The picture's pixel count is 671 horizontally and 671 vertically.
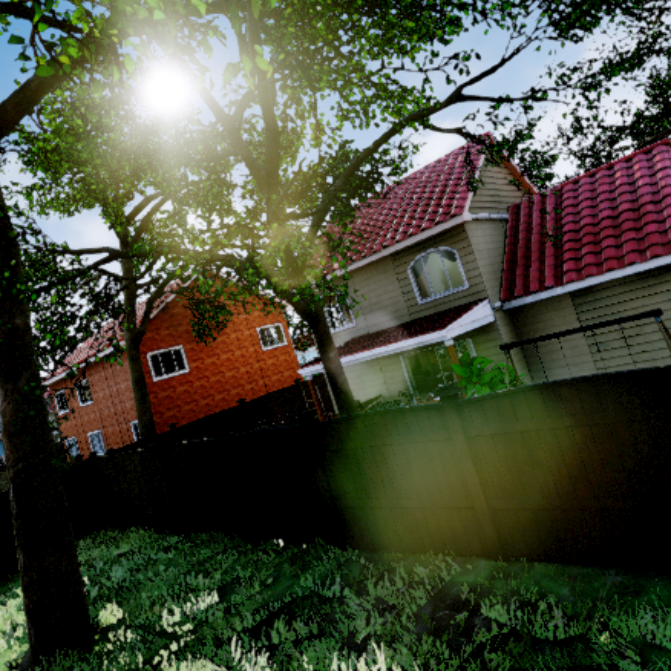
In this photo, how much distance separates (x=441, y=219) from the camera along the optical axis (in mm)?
15440

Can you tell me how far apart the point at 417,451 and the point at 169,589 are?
6.09 meters

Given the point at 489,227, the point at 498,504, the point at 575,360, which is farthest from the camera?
the point at 489,227

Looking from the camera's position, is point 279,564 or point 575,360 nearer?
point 279,564

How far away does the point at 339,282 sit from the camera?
63.7 feet

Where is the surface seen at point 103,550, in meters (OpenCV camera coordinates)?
(-6.31, 5.78, 13.67)

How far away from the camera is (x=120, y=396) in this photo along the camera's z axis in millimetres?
25544

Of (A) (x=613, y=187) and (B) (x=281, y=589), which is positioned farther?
(A) (x=613, y=187)

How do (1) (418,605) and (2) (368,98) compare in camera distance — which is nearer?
(1) (418,605)

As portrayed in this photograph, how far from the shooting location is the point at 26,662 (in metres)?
8.50

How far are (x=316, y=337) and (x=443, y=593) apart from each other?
17.8 feet

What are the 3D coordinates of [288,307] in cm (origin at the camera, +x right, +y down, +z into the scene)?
(-298, -190, 3097)

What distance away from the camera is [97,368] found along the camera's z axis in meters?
26.9

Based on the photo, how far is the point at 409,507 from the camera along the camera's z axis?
8.12 meters

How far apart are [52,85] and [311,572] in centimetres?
1078

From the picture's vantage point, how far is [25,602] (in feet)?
27.7

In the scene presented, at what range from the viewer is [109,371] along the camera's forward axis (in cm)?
2590

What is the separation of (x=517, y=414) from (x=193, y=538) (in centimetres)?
919

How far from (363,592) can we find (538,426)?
350cm

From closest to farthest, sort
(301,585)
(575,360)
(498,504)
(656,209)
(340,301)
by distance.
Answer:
(340,301) → (498,504) → (301,585) → (656,209) → (575,360)

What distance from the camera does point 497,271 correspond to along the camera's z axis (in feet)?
53.9

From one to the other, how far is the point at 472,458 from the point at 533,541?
1265 mm

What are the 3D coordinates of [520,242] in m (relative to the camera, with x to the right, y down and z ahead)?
(6.34, -3.24, 16.78)
